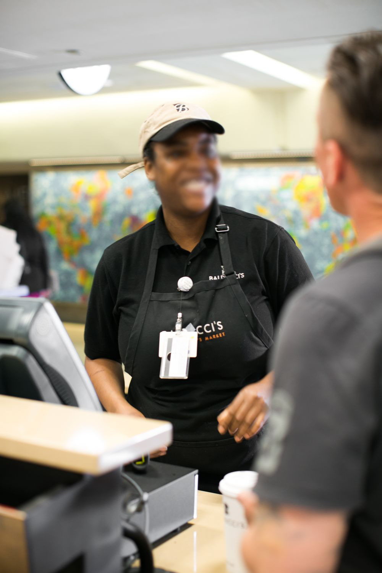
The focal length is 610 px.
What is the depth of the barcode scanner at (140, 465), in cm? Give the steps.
Edges: (131, 464), (148, 464)
Actual span ≈ 3.9 cm
Apparent span = 148 − 131 = 17 px
Depth = focal length × actual span / apparent span = 610 × 3.9 / 17 = 139.9 cm
